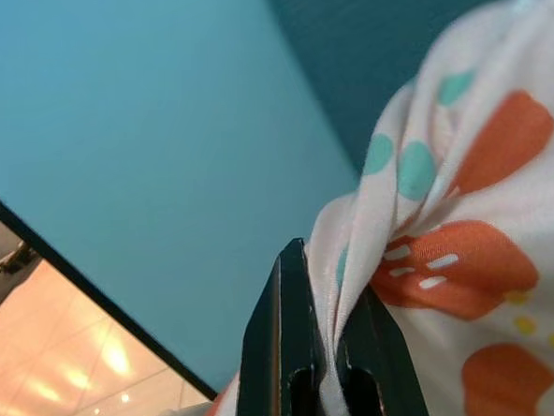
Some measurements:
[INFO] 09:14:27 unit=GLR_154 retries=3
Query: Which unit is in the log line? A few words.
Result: Unit GLR_154
Query: If I'm looking through this camera, how far away is the spot at (x=428, y=262)?
Result: Roughly 0.092 m.
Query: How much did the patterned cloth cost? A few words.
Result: Can't tell from the photo.
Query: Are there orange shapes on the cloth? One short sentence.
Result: Yes, the cloth has orange shapes on it.
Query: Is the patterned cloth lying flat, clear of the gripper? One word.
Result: No
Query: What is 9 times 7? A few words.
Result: It is 63.
